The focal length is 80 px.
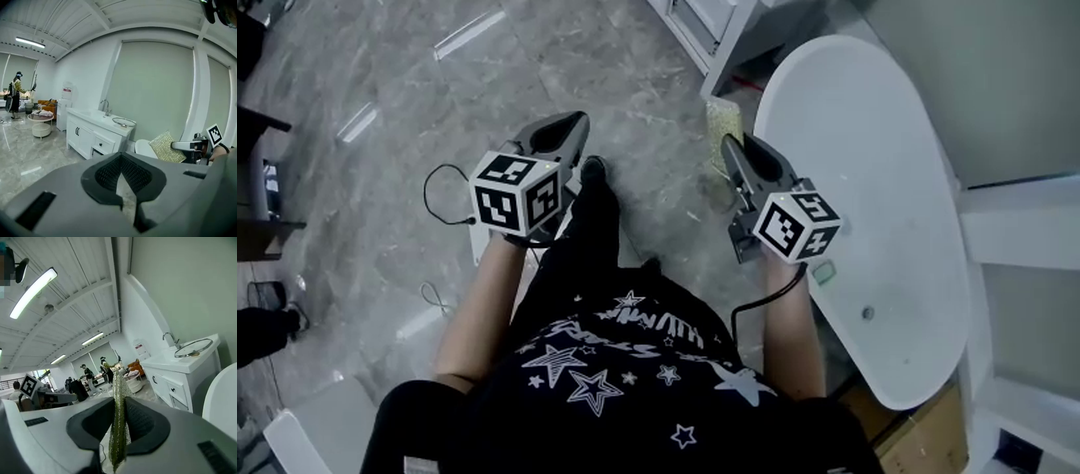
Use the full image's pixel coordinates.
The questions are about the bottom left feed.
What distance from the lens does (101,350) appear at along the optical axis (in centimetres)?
472.0

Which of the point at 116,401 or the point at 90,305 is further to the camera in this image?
the point at 90,305

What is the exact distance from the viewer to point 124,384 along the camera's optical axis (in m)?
0.11

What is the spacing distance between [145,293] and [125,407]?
173.1 centimetres

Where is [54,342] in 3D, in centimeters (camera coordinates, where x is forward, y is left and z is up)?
(291.9, 288.0, 63.9)

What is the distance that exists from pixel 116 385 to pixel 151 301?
1597 millimetres

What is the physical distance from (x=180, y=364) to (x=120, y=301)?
2.78 m

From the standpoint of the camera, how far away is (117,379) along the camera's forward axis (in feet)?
0.39

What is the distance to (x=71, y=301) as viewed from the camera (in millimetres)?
1494

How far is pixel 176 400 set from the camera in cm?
58.6

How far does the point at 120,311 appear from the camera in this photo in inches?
117.53

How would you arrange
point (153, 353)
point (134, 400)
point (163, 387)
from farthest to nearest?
point (153, 353), point (163, 387), point (134, 400)

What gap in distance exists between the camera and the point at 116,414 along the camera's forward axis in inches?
3.50

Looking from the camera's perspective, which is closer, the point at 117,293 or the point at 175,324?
the point at 175,324

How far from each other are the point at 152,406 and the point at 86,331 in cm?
388.0

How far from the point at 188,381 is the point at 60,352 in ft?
15.95

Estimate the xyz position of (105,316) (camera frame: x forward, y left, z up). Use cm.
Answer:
(316.0, 59.2, 170.9)

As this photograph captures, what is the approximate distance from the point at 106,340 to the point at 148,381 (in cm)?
342.9

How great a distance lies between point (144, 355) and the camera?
2.16 m

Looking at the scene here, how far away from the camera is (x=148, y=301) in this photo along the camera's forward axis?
1178 millimetres

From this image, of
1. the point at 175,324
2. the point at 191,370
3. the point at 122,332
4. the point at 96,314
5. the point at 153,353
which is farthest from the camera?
the point at 122,332

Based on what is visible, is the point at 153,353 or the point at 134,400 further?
the point at 153,353

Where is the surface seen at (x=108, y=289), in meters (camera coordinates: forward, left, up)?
(1.899, 0.300, 1.947)
